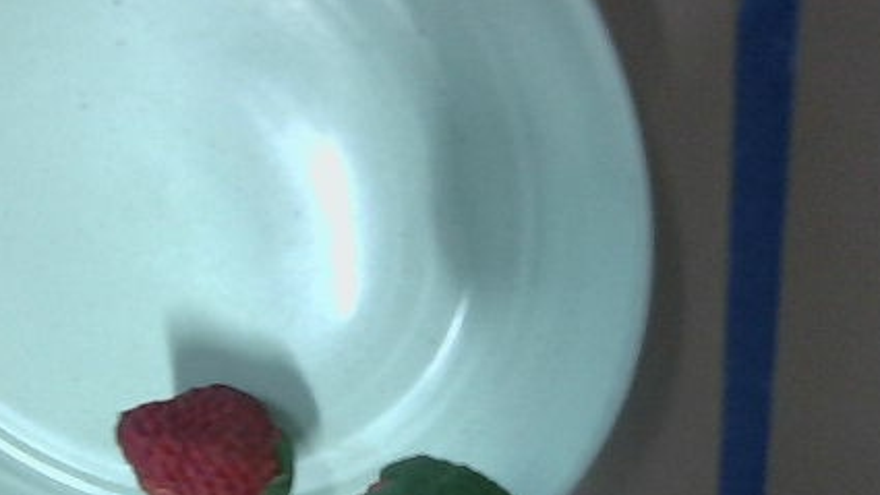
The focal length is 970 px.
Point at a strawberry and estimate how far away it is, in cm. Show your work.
Pixel: (208, 452)
Edge pixels: (145, 491), (276, 426)
Size in the image = √((276 - 145)² + (491 - 426)²) = 146 px
Actual size ≈ 3.2 cm
Distance = focal length × actual size / size in the image = 970 × 3.2 / 146 = 21.3 cm
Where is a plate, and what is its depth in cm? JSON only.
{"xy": [73, 135], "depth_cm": 19.1}
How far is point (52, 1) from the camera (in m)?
0.177
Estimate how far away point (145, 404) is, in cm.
21.5
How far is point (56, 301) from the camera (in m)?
0.213
